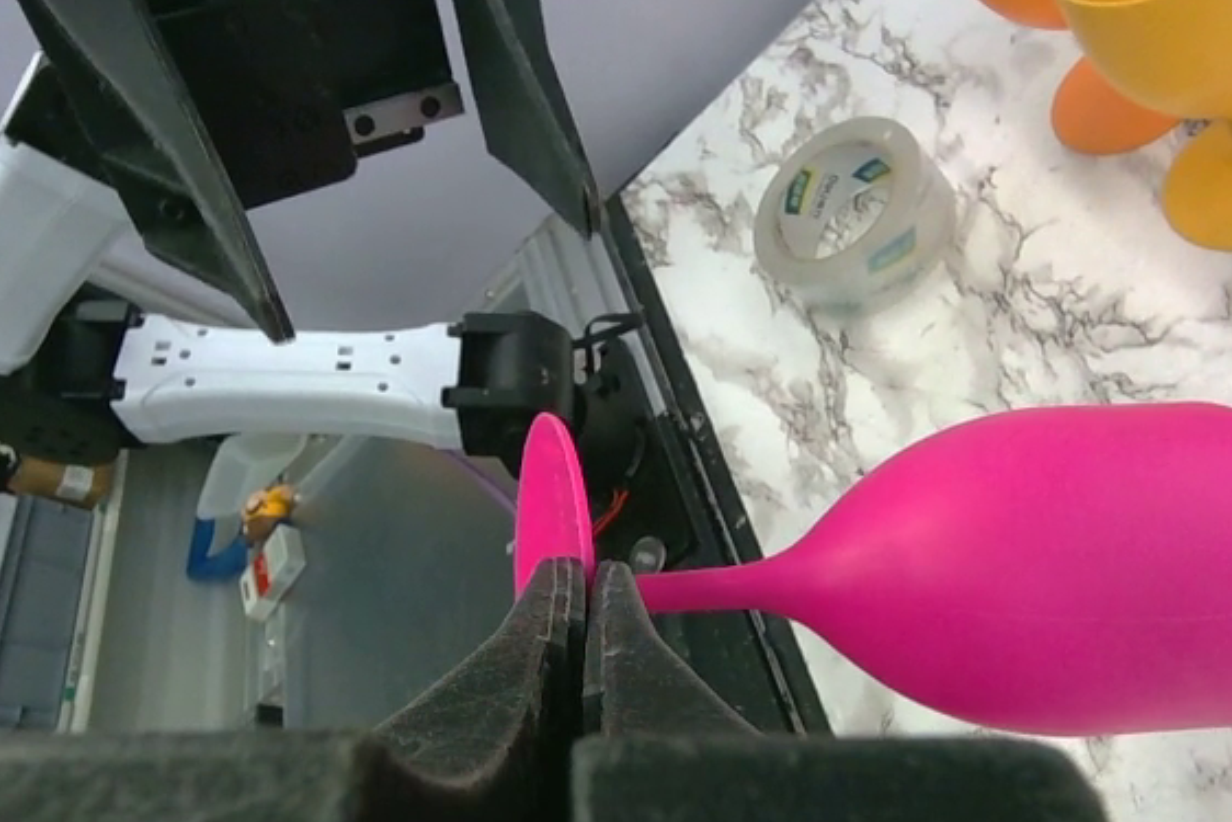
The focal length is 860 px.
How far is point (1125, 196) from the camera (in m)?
0.420
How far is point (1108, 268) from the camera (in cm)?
41.4
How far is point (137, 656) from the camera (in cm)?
240.1
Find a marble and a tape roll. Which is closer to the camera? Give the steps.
Marble: at (1068, 297), depth ≈ 42.3 cm
Tape roll: at (864, 158), depth ≈ 51.1 cm
Compare the depths: 42.3 < 51.1
Closer to the camera: marble
